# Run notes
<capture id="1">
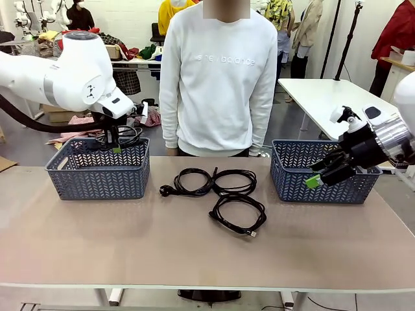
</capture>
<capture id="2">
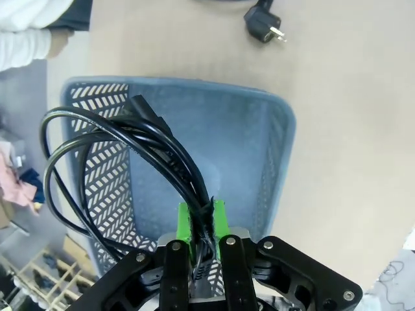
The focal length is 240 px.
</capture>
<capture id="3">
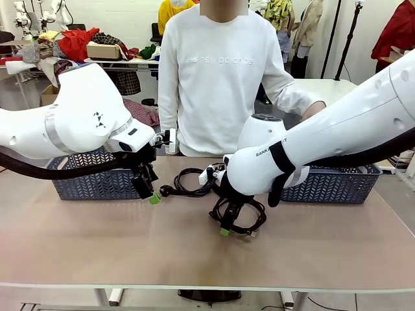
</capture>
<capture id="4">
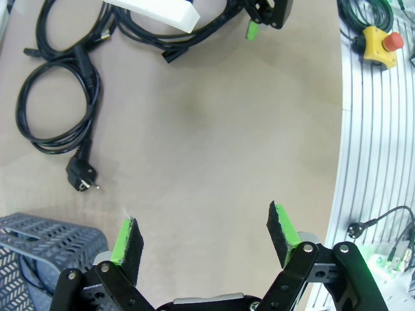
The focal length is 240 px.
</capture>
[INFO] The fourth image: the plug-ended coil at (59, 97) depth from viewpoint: 28.6cm
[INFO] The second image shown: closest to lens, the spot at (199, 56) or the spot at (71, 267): the spot at (199, 56)
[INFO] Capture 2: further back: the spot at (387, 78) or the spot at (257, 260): the spot at (387, 78)
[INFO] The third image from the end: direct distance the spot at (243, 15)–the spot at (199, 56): 7.6cm
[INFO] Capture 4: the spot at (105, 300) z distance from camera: 8.4cm
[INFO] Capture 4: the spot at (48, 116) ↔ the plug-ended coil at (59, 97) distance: 3.3cm
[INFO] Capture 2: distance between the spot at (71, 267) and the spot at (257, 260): 288.3cm
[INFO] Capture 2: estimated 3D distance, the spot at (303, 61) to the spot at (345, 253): 32.0cm
